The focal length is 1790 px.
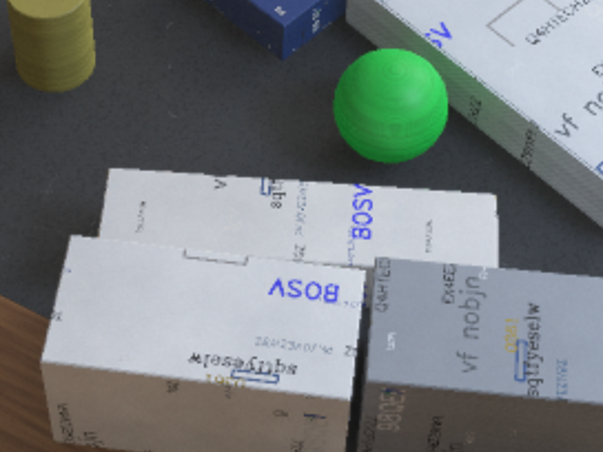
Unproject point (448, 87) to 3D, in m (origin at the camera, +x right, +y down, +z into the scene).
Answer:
(0.076, -0.071, 0.915)

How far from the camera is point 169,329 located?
2.494 feet

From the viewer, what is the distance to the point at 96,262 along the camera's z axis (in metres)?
0.777

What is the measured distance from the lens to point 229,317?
76.4 centimetres

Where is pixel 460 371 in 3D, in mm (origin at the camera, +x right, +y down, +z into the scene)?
(66, 61, 754)

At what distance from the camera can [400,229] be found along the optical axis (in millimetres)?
836

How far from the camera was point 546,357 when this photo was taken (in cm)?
75.9

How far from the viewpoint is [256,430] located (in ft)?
2.551

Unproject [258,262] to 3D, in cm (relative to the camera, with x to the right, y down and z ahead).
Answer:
(-1.9, 1.6, 78.0)

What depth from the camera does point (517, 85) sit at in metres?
0.889

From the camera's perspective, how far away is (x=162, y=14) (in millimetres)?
953

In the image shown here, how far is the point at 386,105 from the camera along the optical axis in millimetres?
859
